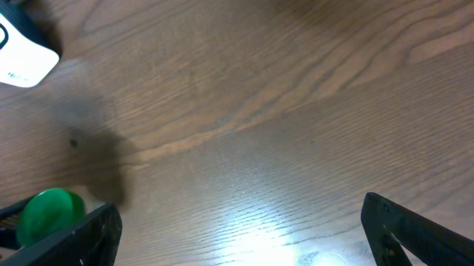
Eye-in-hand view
Q: Should the hand be moved left or right to match up with the green lid? Tell me briefly.
A: Looks like left.
Q: How much further along its pointing direction must the tool tip go to reach the level of the green lid? Tell me briefly.
A: 13.9 cm forward.
